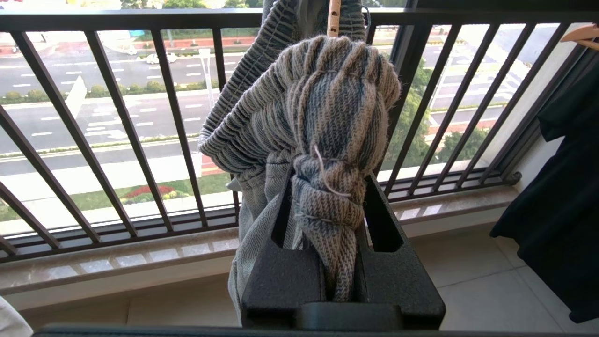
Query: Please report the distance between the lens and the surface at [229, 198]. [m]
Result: 1.382 meters
